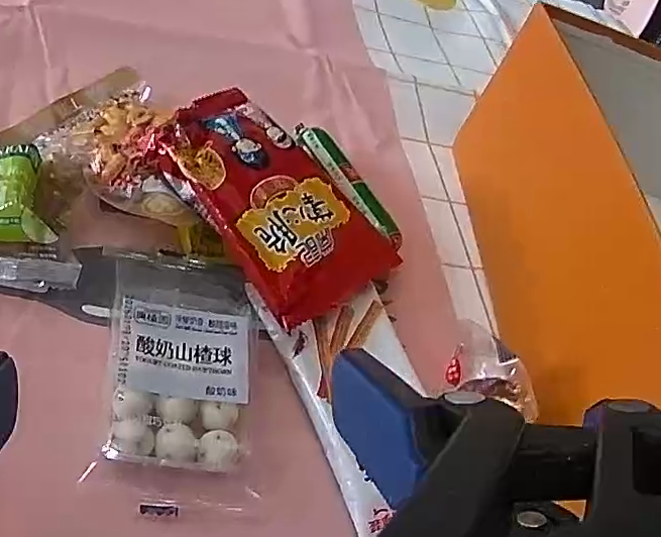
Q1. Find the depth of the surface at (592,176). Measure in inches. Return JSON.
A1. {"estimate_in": 13.2}

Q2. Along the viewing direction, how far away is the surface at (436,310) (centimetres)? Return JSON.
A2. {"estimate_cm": 38.4}

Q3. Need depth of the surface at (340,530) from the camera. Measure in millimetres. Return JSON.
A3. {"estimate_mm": 290}

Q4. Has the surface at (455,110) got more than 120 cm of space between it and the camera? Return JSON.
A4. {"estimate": false}

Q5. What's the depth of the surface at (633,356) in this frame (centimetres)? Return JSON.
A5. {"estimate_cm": 29.3}

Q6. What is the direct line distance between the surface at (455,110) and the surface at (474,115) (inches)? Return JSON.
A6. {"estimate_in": 2.2}

